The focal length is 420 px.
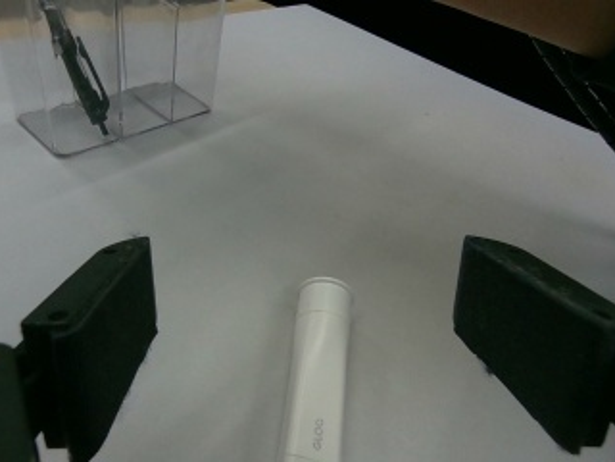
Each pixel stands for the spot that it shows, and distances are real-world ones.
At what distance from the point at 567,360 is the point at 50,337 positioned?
0.084 metres

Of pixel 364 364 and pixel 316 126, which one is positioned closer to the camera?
pixel 364 364

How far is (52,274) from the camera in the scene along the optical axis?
0.179 meters

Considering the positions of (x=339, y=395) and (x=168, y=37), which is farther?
(x=168, y=37)

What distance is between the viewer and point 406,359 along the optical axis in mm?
199

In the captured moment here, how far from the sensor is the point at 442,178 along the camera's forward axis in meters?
0.334

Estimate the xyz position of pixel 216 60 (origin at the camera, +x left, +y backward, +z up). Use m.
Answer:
(0.066, -0.294, 0.123)

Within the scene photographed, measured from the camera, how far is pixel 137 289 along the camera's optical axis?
0.280 ft

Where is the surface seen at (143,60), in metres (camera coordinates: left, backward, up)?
(0.099, -0.243, 0.103)

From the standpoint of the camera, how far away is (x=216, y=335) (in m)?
0.180

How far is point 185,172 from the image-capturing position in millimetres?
258

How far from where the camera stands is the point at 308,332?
170 mm

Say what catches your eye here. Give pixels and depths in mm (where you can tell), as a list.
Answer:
- clear holder [145, 91]
- white tube-shaped marker [318, 372]: 156 mm
- black pen [77, 66]: 212 mm

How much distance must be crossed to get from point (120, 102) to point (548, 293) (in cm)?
24.9

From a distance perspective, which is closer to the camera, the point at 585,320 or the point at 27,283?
the point at 585,320

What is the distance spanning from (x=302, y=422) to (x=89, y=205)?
160 mm

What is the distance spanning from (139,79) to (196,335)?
16.6 centimetres

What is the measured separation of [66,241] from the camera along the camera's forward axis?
195 mm
